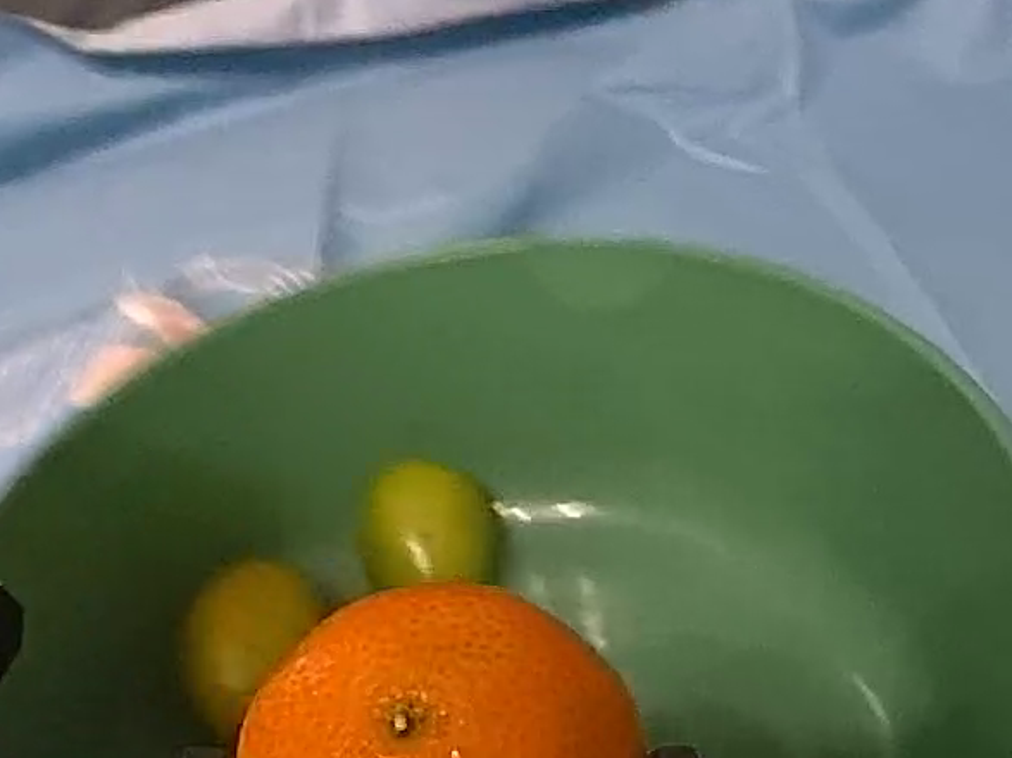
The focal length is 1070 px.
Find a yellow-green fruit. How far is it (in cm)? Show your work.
Pixel: (252, 612)
Opposite edges: (190, 699), (289, 565)
Size in the image = sqrt((289 - 190)^2 + (699 - 565)^2) = 167 px
Physical size: about 3.9 cm
Distance from the camera = focal length * physical size / size in the image = 1070 * 3.9 / 167 = 25.0 cm
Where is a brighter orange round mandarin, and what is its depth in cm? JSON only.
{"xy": [443, 751], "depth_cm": 9.8}
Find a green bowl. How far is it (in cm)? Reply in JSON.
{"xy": [740, 479], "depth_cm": 24.1}
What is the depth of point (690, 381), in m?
0.240
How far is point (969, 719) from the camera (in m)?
0.169
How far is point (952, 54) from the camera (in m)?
0.452
